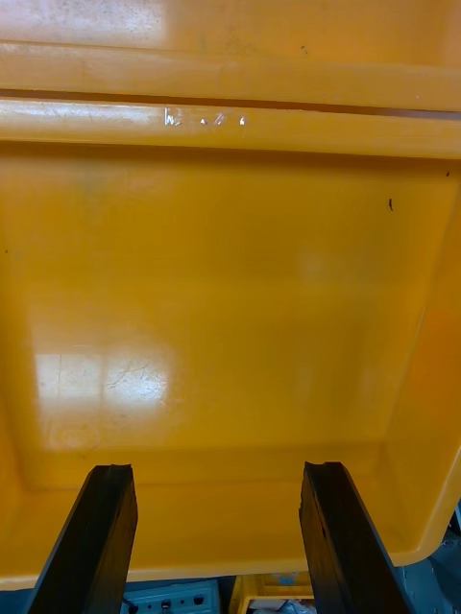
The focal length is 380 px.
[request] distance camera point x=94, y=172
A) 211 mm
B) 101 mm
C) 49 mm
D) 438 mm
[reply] A
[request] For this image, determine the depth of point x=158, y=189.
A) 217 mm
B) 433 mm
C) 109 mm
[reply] A
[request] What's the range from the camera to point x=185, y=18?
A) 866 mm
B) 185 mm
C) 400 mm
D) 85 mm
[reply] B
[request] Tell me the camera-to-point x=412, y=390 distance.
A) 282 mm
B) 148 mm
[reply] A
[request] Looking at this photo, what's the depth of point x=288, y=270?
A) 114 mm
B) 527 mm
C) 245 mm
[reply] C
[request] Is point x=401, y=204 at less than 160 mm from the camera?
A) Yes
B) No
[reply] B
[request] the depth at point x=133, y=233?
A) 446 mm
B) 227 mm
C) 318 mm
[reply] B
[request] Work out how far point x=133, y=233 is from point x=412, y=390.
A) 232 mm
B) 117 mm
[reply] A
